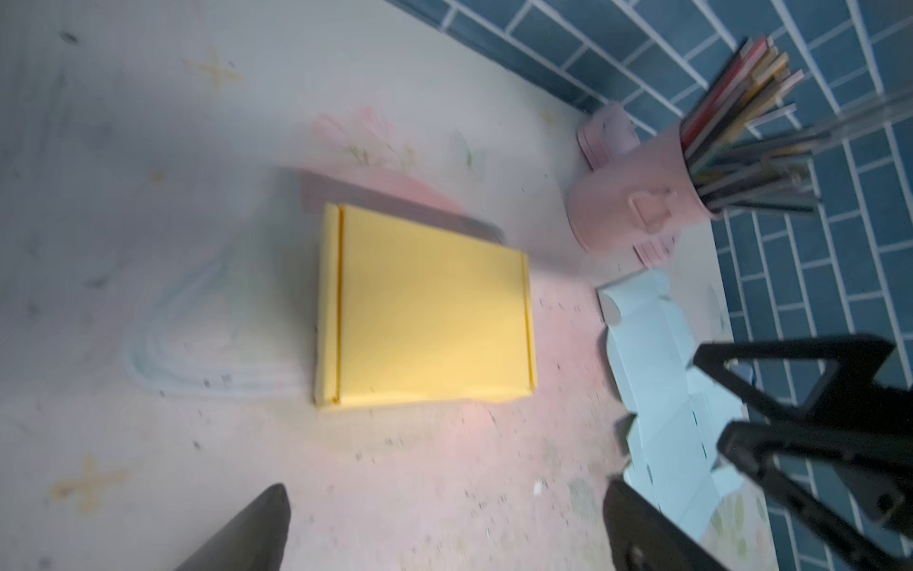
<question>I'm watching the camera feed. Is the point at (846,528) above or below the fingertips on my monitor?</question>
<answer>below</answer>
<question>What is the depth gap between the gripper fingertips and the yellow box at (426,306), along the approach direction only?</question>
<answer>4.8 inches</answer>
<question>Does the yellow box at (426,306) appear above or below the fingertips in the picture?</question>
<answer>above</answer>
